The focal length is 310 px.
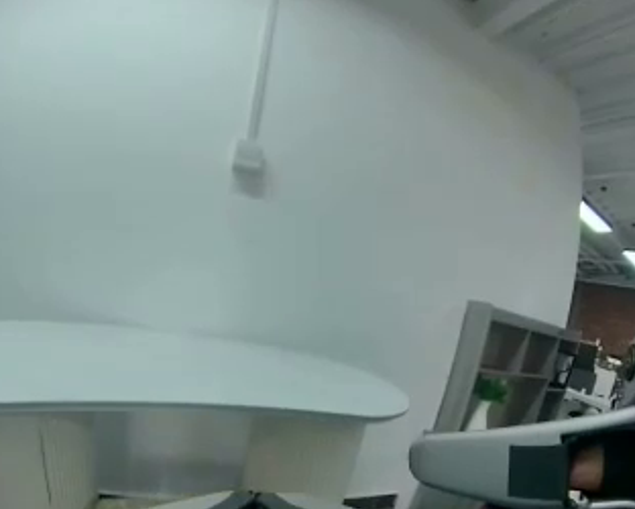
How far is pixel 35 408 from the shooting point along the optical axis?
0.927ft

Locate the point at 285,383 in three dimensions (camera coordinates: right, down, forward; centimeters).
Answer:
(-6.2, 27.3, 60.8)

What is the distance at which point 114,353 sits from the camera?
55.2 centimetres

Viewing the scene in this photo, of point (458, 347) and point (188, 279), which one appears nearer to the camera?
point (188, 279)

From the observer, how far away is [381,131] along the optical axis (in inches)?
47.98

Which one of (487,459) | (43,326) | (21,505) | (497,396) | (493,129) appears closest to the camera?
(487,459)

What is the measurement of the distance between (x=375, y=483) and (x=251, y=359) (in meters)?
0.992

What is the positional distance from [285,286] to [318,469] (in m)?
0.608

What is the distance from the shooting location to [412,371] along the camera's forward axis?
1244mm

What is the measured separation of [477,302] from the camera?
1318 mm

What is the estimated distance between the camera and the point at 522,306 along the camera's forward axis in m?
1.541

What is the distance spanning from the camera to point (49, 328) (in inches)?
24.46

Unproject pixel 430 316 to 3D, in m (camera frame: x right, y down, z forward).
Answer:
(0.484, 0.246, 1.284)

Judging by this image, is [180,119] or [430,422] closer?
[180,119]

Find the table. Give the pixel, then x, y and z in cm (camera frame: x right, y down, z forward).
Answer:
(135, 371), at (-34.2, 20.9, 47.8)

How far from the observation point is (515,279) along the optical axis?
1.518 meters

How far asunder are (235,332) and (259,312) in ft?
0.355

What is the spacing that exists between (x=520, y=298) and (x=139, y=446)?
1897 millimetres
